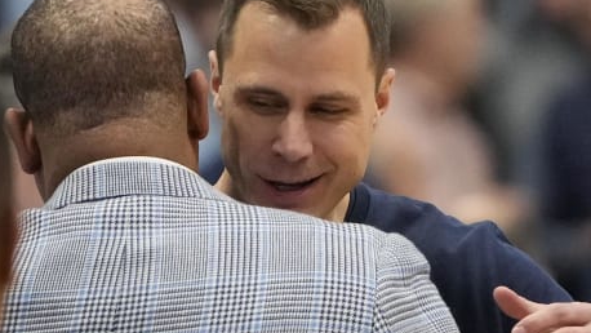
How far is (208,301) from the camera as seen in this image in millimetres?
5966

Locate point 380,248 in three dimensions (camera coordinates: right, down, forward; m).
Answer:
(0.13, 0.13, 6.20)

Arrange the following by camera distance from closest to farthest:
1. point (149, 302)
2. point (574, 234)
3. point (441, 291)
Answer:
point (149, 302), point (441, 291), point (574, 234)

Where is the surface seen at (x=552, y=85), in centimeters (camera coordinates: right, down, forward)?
(111, -35, 1726)

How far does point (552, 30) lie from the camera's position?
17838 mm

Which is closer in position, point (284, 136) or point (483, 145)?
point (284, 136)

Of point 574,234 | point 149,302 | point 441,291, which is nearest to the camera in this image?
point 149,302

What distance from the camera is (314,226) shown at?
6.17 m

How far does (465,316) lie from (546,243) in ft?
26.8

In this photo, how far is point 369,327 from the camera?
19.6 feet

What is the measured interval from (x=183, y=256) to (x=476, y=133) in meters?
9.93

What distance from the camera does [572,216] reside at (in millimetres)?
15910

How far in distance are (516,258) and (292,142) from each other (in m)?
0.47

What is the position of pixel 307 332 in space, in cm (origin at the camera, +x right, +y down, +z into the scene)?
(2, 24, 591)

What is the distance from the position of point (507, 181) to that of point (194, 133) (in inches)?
391

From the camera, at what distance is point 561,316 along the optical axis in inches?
253

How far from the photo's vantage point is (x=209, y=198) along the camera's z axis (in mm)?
6298

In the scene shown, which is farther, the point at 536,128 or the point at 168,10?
the point at 536,128

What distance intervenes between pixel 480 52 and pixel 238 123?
9.11m

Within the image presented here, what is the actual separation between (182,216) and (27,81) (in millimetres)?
519

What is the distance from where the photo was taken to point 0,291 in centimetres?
461

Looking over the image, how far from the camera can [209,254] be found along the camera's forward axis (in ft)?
19.9
